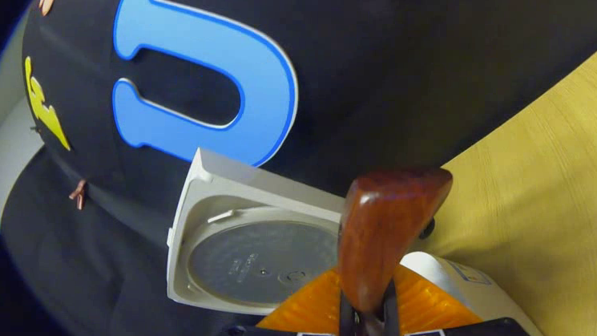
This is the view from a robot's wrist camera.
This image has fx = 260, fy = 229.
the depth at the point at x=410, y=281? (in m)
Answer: 0.106 meters
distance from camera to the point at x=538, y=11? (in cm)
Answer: 14.3 centimeters
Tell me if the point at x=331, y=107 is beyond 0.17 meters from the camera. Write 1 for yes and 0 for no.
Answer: 1
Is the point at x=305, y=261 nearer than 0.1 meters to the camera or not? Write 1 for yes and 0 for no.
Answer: 0
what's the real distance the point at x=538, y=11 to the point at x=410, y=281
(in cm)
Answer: 35.7 centimeters
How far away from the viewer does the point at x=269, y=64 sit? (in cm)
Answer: 26.2 centimeters
